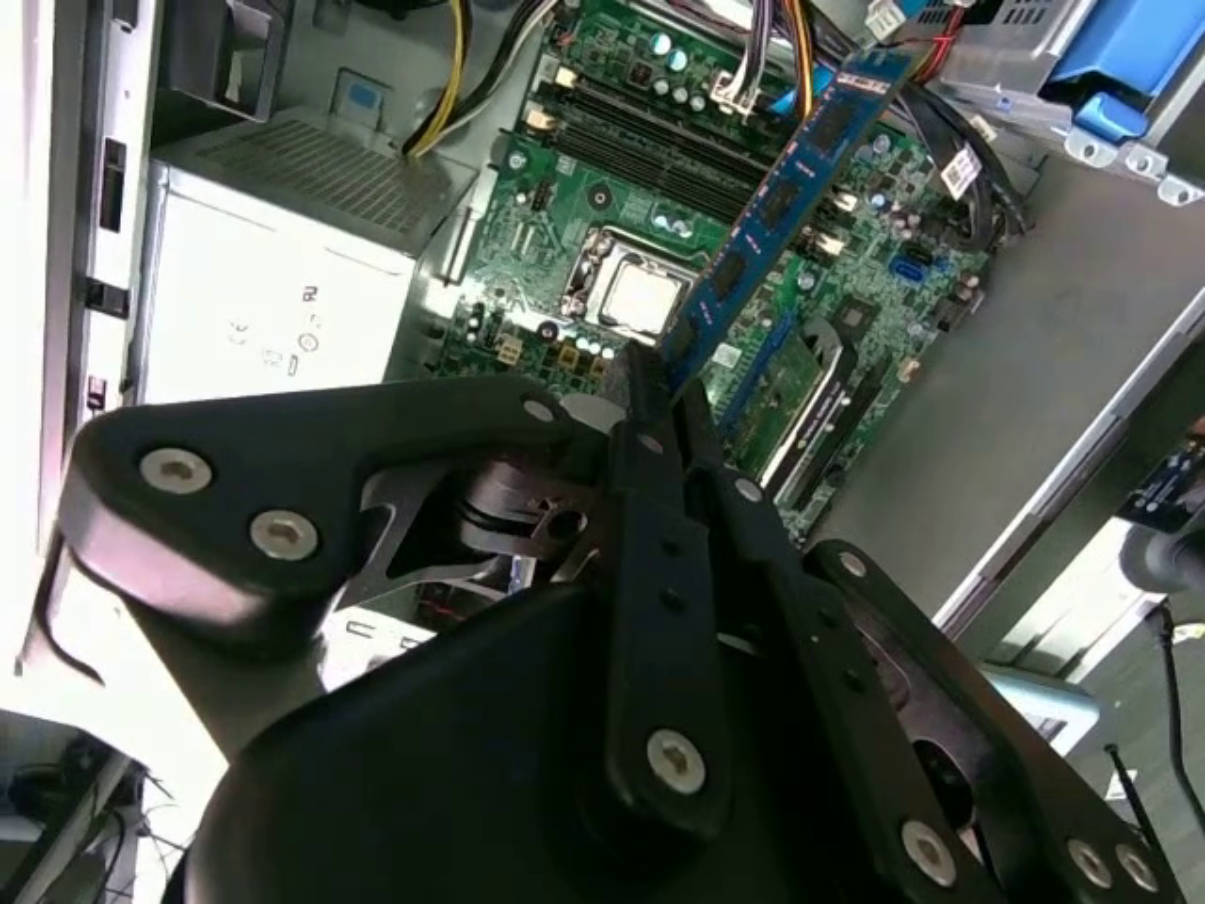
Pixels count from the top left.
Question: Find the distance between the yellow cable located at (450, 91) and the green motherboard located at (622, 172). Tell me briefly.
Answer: My estimate is 8.5 cm.

